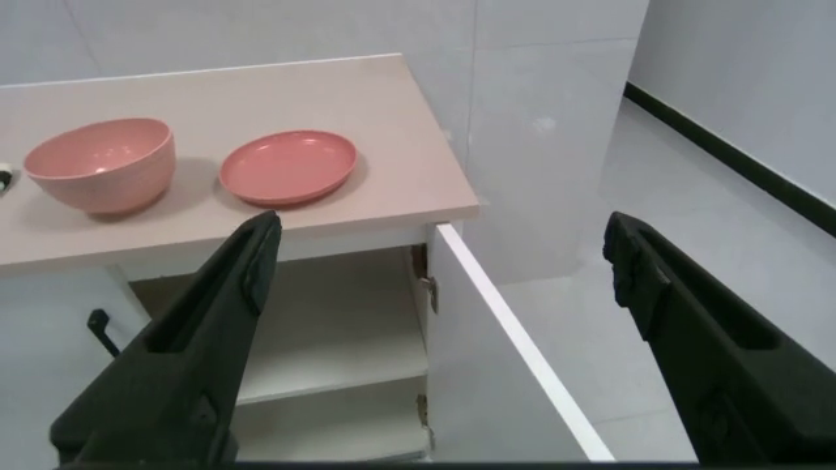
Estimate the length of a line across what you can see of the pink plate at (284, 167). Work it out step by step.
Real size ≈ 16.4 cm
Opposite edges: (219, 177), (355, 158)
Size in pixels = sqrt((355 - 219)^2 + (177 - 158)^2) = 137 px
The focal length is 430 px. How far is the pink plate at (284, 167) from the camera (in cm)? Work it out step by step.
Depth = focal length * real size / size in pixels = 430 * 16.4 / 137 = 51.5 cm
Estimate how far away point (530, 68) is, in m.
0.997
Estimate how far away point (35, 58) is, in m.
0.821
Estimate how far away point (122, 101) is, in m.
0.750
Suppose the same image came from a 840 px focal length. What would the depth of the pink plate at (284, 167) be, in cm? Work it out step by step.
Depth = focal length * real size / size in pixels = 840 * 16.4 / 137 = 100.6 cm
